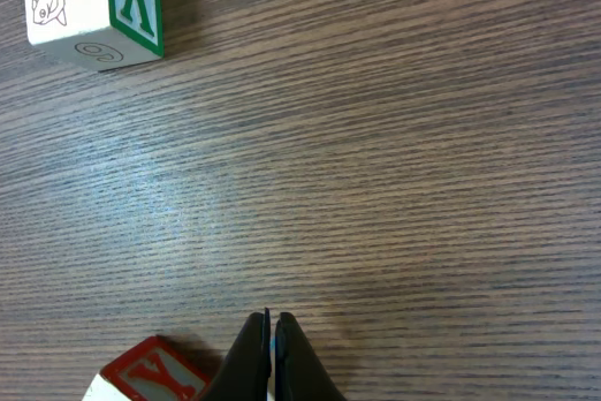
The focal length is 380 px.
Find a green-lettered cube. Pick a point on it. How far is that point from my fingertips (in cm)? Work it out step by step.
Where the fingertips would meet: at (270, 329), depth: about 9.5 cm
Green-lettered cube: at (96, 28), depth: about 10.8 cm
Forward = object depth - fingertip depth = 10.8 - 9.5 = 1.3 cm
Right of the fingertips: about -5.1 cm
Down from the fingertips: about -8.3 cm
Total distance = sqrt(forward^2 + right^2 + down^2) = sqrt(1.3^2 + (-5.1)^2 + (-8.3)^2) = 9.8 cm
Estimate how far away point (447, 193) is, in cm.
11.2
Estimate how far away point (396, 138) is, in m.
0.116
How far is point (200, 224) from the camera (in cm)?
13.3
